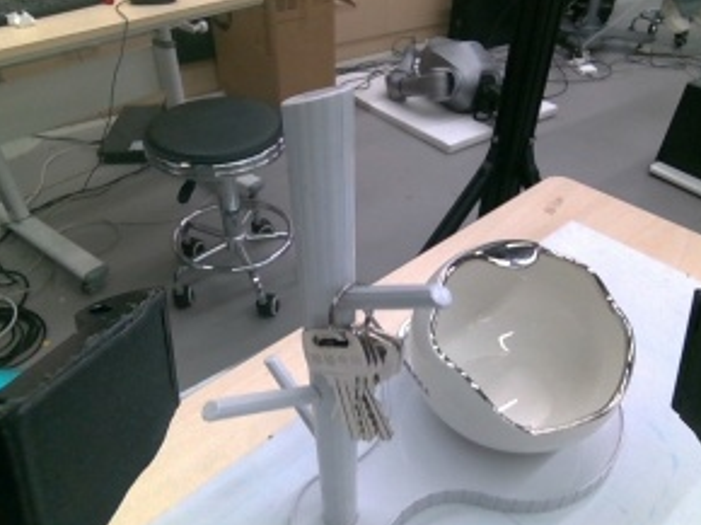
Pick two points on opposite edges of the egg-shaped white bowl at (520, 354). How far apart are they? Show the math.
True size ≈ 13.1 cm
Edges: (475, 442), (566, 260)
Size in pixels = √((566 − 475)² + (442 − 260)²) = 203 px
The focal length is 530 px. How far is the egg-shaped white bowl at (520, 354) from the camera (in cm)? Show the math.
Distance = focal length × true size / size in pixels = 530 × 13.1 / 203 = 34.2 cm
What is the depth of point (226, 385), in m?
0.406
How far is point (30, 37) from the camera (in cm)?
100.2
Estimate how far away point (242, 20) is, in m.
2.054
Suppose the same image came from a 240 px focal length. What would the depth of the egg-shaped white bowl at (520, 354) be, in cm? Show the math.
Distance = focal length × true size / size in pixels = 240 × 13.1 / 203 = 15.5 cm
